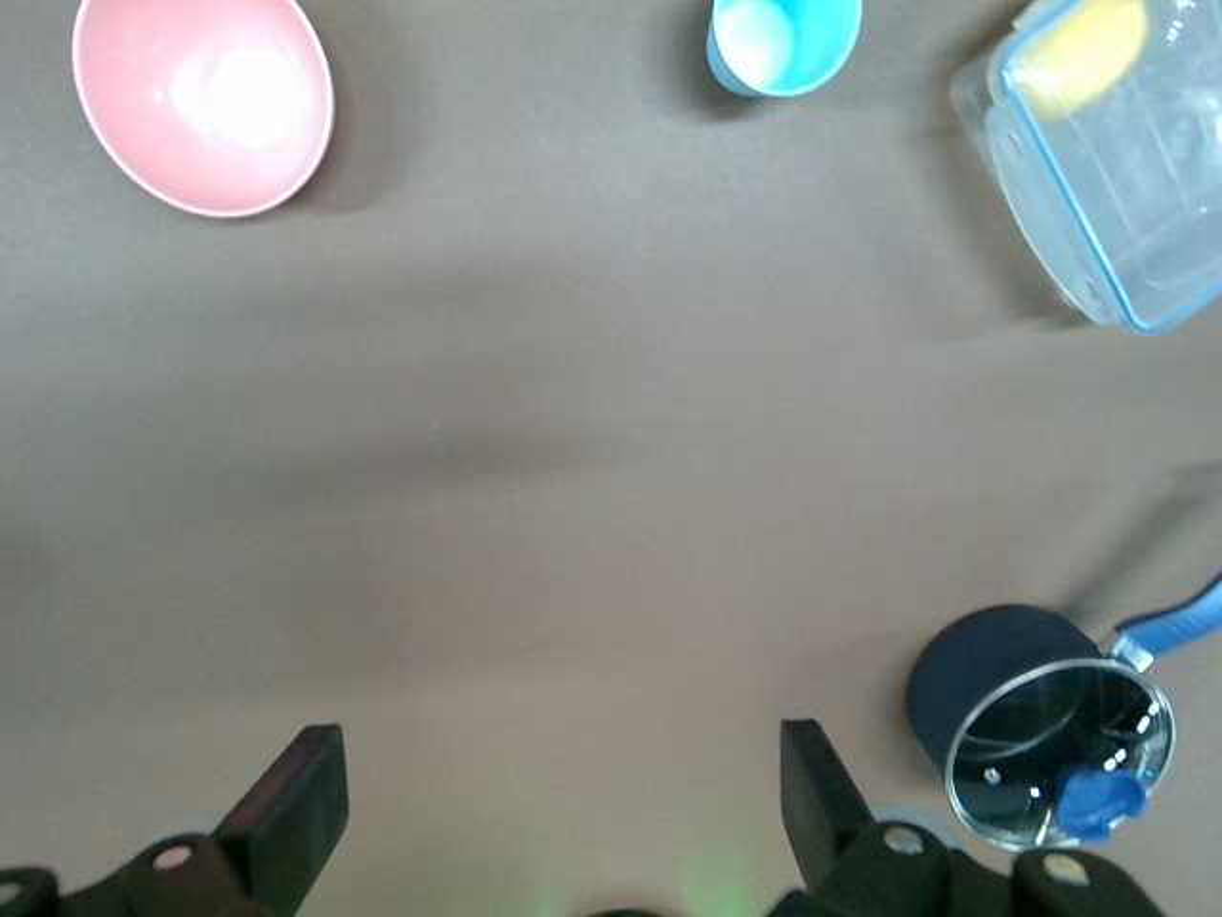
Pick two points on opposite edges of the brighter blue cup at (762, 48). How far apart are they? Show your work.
Real size ≈ 7.9 cm
Edge pixels: (707, 48), (852, 48)
Apparent size = 852 − 707 = 145 px
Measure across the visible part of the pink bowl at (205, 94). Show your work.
Real size ≈ 13.5 cm
Edge pixels: (84, 108), (333, 108)
Apparent size = 333 − 84 = 249 px
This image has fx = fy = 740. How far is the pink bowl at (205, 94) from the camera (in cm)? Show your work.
Depth = focal length × real size ÷ apparent size = 740 × 13.5 ÷ 249 = 40.1 cm
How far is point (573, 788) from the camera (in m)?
0.63
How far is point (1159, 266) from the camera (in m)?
0.47
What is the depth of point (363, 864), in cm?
64.3
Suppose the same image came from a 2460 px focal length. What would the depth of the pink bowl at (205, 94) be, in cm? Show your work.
Depth = focal length × real size ÷ apparent size = 2460 × 13.5 ÷ 249 = 133.4 cm
